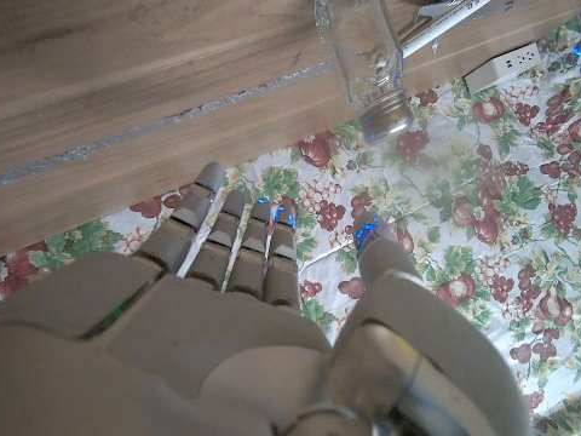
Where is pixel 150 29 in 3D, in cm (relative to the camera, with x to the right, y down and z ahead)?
(-7.7, -9.5, 15.0)

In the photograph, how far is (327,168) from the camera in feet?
1.854

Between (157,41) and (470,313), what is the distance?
0.699 m

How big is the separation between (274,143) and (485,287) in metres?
0.545

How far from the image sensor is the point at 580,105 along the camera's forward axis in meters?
0.705

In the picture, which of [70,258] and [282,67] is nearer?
[282,67]

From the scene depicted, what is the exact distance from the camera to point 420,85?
567 millimetres

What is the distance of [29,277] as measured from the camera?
1.425 ft

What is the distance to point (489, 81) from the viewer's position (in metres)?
0.650

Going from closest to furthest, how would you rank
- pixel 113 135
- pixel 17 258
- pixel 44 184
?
pixel 113 135 < pixel 44 184 < pixel 17 258

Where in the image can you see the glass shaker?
(366,55)

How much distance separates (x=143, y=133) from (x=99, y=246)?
1.010 ft

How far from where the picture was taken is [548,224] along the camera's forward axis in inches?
26.23

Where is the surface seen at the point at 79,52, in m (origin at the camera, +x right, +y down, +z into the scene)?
(-0.112, -0.081, 0.142)

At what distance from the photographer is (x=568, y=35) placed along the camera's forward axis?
68.6cm

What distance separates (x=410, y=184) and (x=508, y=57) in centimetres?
34.6

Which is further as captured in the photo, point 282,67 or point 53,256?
point 53,256

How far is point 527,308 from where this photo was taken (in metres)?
0.625
